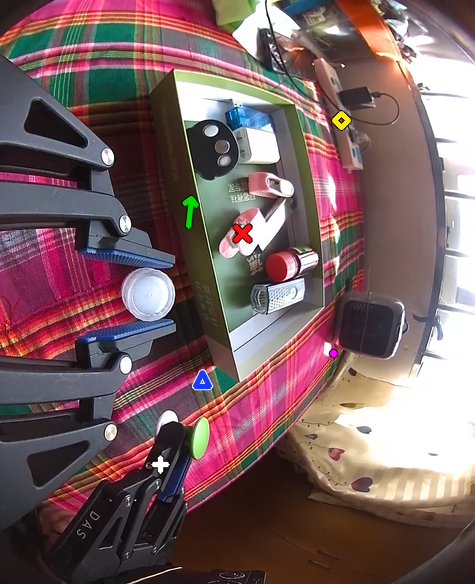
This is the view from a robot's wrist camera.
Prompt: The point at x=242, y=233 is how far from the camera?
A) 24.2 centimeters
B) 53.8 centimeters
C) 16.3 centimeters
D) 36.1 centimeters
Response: C

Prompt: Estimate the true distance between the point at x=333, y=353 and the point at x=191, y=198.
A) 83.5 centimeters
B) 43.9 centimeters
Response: B

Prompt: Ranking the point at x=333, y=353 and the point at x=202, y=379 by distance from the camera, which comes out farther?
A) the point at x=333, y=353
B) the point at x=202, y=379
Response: A

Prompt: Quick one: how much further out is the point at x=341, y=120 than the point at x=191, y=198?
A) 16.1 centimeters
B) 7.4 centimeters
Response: A

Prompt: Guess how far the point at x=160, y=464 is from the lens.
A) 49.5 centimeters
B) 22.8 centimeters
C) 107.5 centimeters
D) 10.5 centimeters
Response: D

